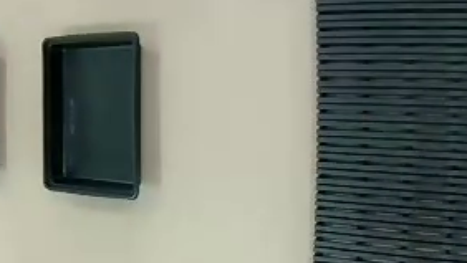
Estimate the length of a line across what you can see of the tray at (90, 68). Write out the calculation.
Physical size ≈ 18.8 cm
Opposite edges: (91, 35), (91, 194)
Size in the image = 194 - 35 = 159 px
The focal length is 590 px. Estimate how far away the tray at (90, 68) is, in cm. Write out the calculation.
Depth = focal length · physical size / size in the image = 590 · 18.8 / 159 = 69.8 cm
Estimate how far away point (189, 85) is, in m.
0.649
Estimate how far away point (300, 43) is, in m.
0.578
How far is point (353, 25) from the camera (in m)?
0.525
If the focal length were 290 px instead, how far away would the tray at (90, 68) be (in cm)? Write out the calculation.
Depth = focal length · physical size / size in the image = 290 · 18.8 / 159 = 34.3 cm
